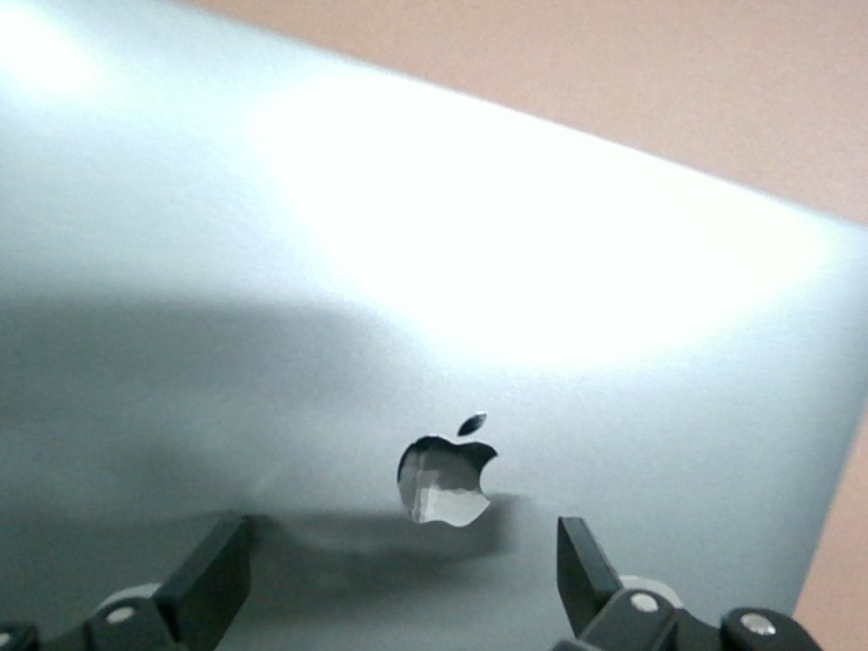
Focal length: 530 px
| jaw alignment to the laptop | 1.2 inches left / 3.3 inches up |
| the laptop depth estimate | 6.0 inches |
